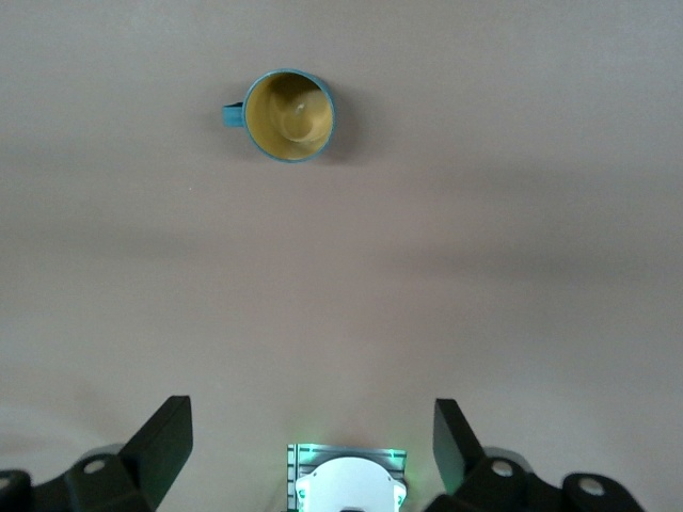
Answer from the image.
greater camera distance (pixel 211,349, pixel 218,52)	pixel 211,349
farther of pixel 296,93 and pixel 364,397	pixel 364,397
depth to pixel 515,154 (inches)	18.7
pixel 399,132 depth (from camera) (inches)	18.4
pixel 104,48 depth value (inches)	17.3
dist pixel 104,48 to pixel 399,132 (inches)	13.1
